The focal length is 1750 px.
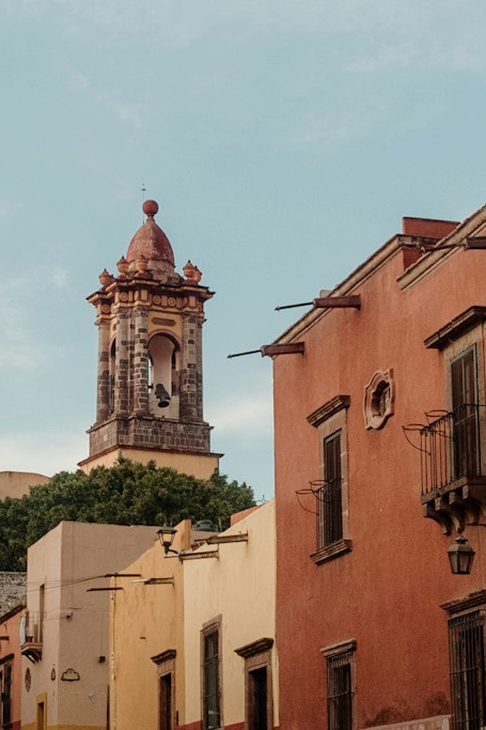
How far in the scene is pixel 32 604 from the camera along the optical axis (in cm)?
4408

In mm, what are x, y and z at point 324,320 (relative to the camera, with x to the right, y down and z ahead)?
(1110, -615, 24068)

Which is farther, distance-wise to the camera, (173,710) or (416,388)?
(173,710)

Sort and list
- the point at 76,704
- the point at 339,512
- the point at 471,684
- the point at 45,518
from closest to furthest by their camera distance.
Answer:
the point at 471,684 < the point at 339,512 < the point at 76,704 < the point at 45,518

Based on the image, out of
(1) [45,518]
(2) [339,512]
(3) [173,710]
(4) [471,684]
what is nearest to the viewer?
(4) [471,684]

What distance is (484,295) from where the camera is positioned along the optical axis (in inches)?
740

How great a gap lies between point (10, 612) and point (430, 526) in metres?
29.3

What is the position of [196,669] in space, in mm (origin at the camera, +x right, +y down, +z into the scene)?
(-805, 5196, 29898)

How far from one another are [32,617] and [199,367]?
26.5 metres

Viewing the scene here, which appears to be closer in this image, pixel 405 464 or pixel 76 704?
pixel 405 464

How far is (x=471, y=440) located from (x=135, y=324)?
4955cm

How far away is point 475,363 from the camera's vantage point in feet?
61.9

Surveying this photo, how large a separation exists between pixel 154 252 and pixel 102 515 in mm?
14462

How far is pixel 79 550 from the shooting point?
42.2m

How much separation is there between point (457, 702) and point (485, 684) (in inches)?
25.6

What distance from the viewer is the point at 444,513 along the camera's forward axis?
18.8 meters

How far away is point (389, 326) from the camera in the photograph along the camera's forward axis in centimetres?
2149

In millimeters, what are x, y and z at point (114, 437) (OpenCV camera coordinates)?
(-4799, 2720, 65363)

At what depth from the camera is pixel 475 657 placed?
60.6 feet

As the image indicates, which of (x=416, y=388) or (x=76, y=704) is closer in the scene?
(x=416, y=388)

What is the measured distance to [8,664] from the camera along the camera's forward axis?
4733 centimetres

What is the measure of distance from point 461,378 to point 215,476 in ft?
149

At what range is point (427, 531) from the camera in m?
19.8
